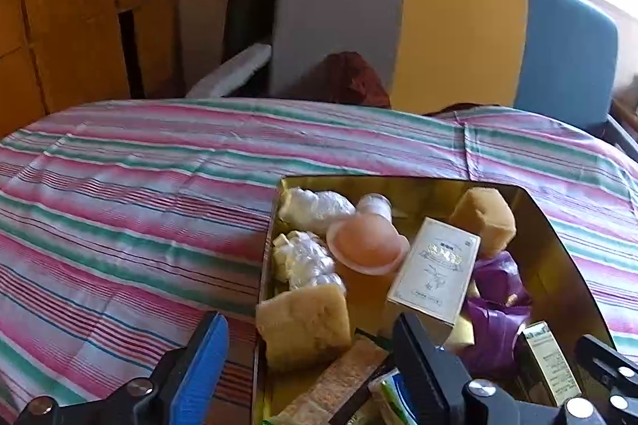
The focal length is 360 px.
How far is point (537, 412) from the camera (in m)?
0.065
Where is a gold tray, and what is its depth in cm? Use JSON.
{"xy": [562, 300], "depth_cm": 26.8}
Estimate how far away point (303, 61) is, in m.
0.999
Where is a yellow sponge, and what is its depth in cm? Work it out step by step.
Position in the image: (302, 324)
Edges: (262, 338), (347, 315)
Apparent size = √((347 − 262)² + (338 − 315)²) = 88 px
Physical size ≈ 5.5 cm
Distance from the camera = focal length × physical size ÷ apparent size = 360 × 5.5 ÷ 88 = 22.5 cm
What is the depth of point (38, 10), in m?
0.576
